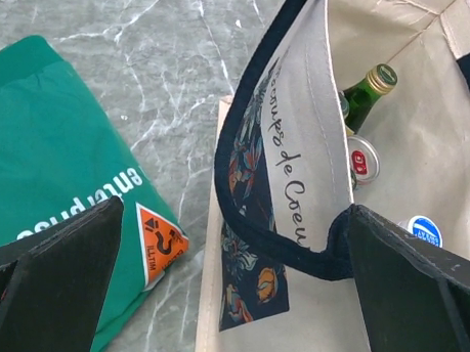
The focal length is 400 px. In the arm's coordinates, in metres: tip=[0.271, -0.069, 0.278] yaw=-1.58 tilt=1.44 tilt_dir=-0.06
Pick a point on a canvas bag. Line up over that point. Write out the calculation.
Canvas bag: at (282, 335)
Going straight down, the gripper lands at: (125, 317)
Gap right in the picture ≈ 0.089 m
Gap up in the picture ≈ -0.021 m
Picture right, in the arm's axes = (cos(yaw), sin(yaw)) = (cos(-1.58), sin(-1.58)) = (-0.009, -1.000)
Picture up, in the arm's axes = (-sin(yaw), cos(yaw)) = (1.000, -0.009)
Move = gap right × picture right + gap up × picture up = 0.089 × (-0.009, -1.000) + (-0.021) × (1.000, -0.009) = (-0.022, -0.089) m
Target = tip + move = (0.271, -0.069) + (-0.022, -0.089) = (0.249, -0.158) m
Distance to move = √((-0.022)² + (-0.089)²) = 0.092 m
Already lined up (within 0.02 m)? 0.092 ≥ 0.02, so no
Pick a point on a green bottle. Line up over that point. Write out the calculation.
Green bottle: at (379, 81)
Going straight down, the gripper lands at: (125, 317)
Gap right in the picture ≈ 0.172 m
Gap up in the picture ≈ 0.200 m
Picture right, in the arm's axes = (cos(yaw), sin(yaw)) = (cos(-1.58), sin(-1.58)) = (-0.009, -1.000)
Picture up, in the arm's axes = (-sin(yaw), cos(yaw)) = (1.000, -0.009)
Move = gap right × picture right + gap up × picture up = 0.172 × (-0.009, -1.000) + 0.200 × (1.000, -0.009) = (0.198, -0.174) m
Target = tip + move = (0.271, -0.069) + (0.198, -0.174) = (0.469, -0.243) m
Distance to move = √(0.198² + (-0.174)²) = 0.264 m
Already lined up (within 0.02 m)? 0.264 ≥ 0.02, so no
